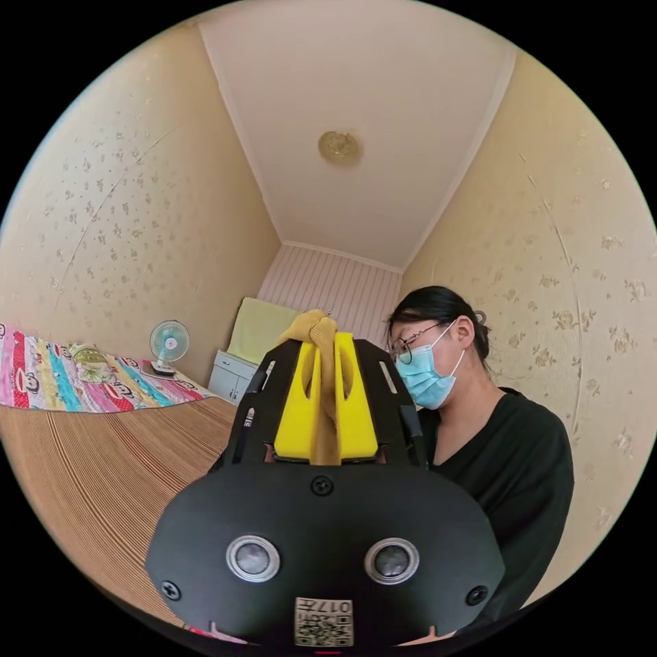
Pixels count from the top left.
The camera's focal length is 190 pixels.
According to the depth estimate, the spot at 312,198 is 2.3 m from the camera.
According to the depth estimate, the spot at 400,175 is 1.7 m from the camera.
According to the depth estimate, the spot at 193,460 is 0.6 m from the camera.
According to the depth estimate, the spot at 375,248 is 3.0 m from the camera.
